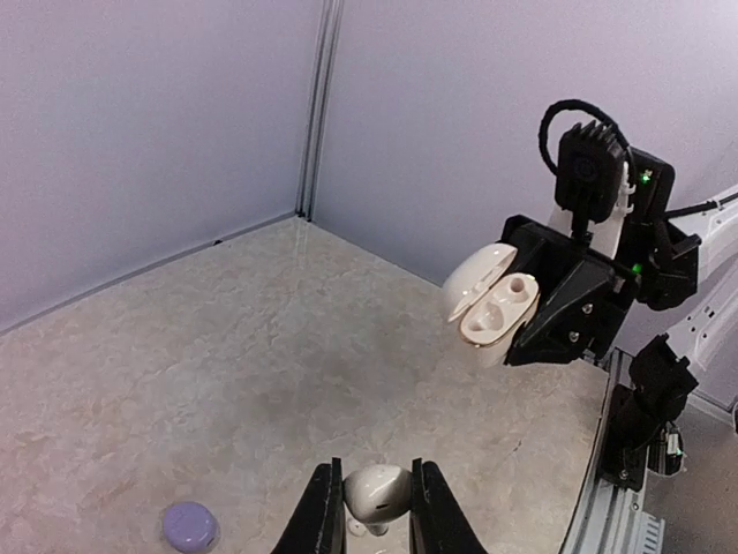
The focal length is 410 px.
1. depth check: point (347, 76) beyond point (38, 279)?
yes
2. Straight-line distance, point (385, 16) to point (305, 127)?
Point (385, 16) and point (305, 127) sit about 11.7 in from each other.
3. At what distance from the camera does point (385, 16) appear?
The scene depth at point (385, 16) is 26.7 in.
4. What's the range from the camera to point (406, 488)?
Point (406, 488) is at a depth of 3.5 in.
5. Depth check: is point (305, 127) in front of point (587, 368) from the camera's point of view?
no
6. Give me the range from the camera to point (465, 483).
The depth of point (465, 483) is 15.5 in.
